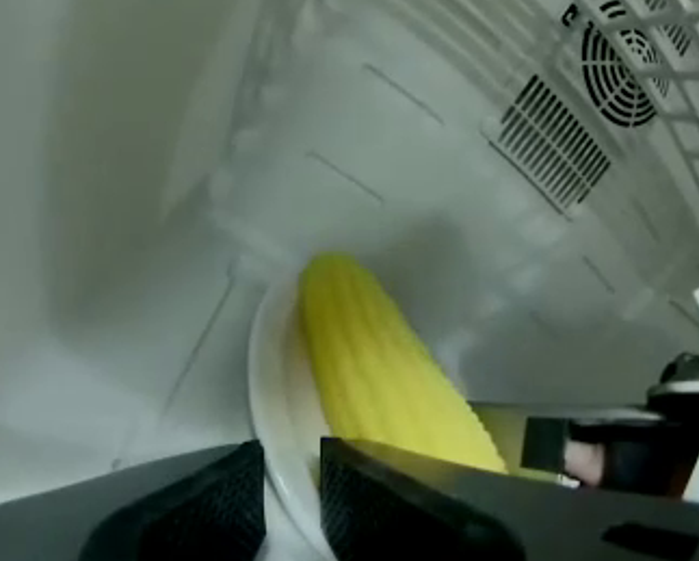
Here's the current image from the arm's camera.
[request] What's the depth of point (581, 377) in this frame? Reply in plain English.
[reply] Roughly 27.1 cm.
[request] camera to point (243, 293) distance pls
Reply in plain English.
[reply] Roughly 16.9 cm.
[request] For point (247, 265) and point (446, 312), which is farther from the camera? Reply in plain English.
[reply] Point (446, 312) sits farther back.
